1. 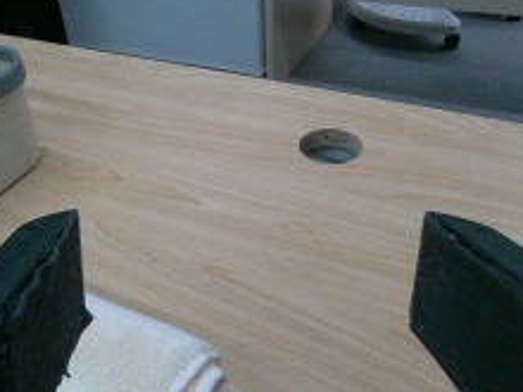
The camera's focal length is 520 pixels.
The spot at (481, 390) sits 0.08 metres from the camera.
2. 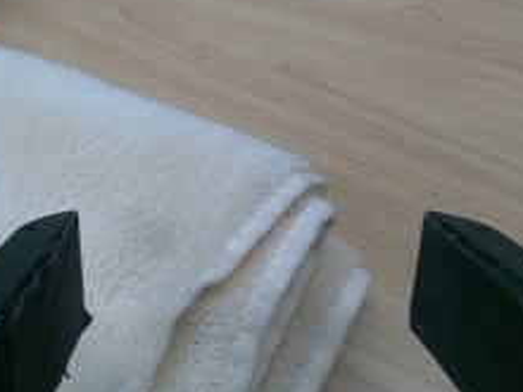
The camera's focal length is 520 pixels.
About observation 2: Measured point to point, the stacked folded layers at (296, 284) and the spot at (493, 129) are 0.11 metres apart.
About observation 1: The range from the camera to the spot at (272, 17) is 1.51 metres.
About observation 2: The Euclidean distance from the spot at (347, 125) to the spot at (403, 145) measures 0.02 metres.
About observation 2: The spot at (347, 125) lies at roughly 0.20 metres from the camera.
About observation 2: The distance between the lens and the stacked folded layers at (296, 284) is 0.13 metres.
